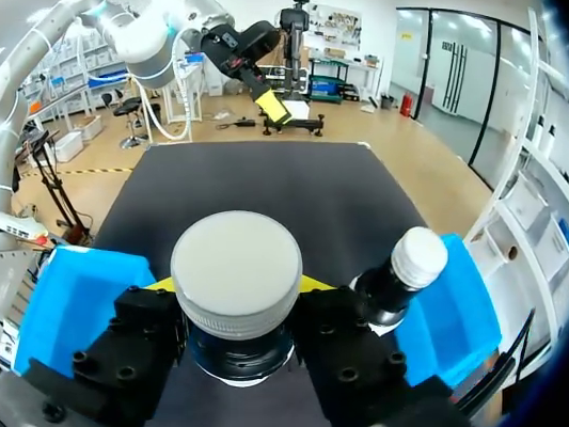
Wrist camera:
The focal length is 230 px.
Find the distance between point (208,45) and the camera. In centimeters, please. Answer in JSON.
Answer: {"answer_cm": 26.0}
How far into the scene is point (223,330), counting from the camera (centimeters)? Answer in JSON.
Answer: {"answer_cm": 6.7}
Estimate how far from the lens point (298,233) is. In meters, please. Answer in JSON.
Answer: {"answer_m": 0.395}
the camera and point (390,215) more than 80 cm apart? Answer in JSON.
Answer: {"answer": false}
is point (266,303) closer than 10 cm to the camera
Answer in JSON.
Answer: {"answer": true}
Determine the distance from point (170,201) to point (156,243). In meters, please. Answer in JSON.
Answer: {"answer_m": 0.109}
